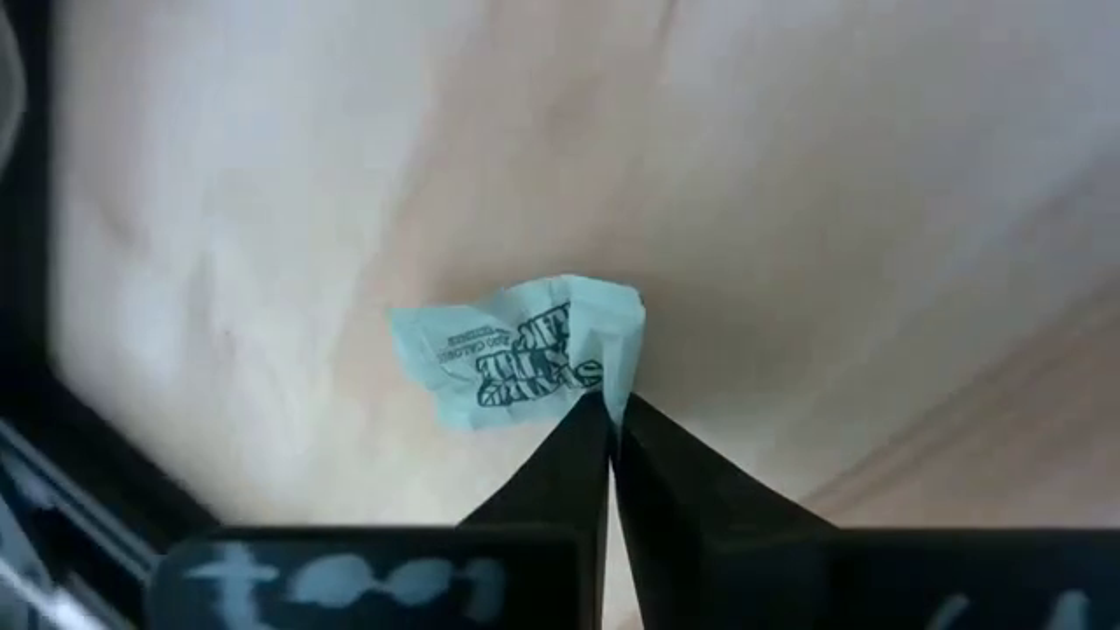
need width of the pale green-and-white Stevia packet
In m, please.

0.029 m

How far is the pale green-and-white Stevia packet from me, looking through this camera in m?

0.115 m

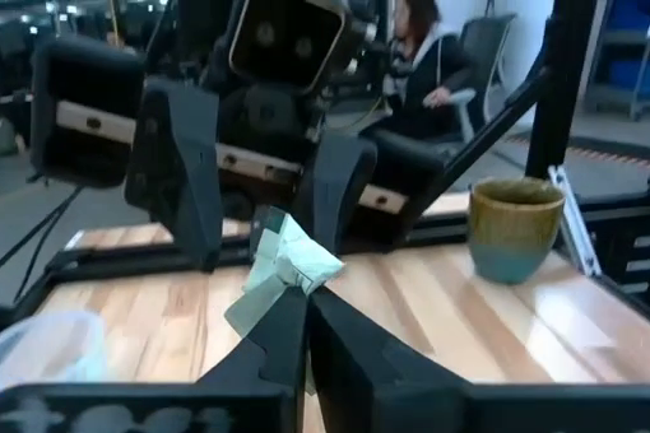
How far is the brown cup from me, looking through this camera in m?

0.461 m

